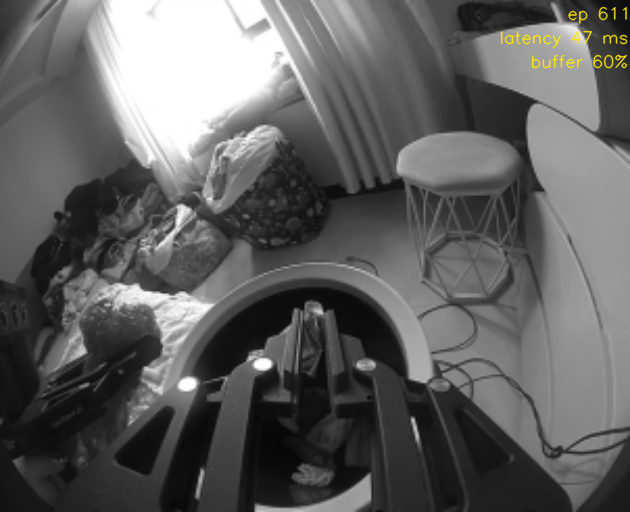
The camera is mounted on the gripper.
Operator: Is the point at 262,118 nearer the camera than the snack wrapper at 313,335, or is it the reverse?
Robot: the snack wrapper at 313,335
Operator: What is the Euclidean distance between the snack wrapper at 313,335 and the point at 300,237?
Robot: 1138 mm
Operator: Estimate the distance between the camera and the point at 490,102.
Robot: 683 mm
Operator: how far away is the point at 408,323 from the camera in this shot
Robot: 173 mm
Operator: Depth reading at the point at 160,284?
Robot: 1429 mm
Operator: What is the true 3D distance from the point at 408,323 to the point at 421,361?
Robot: 35 mm
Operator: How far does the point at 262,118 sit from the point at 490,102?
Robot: 1185 mm
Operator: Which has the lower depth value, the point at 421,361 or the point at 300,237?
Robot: the point at 421,361
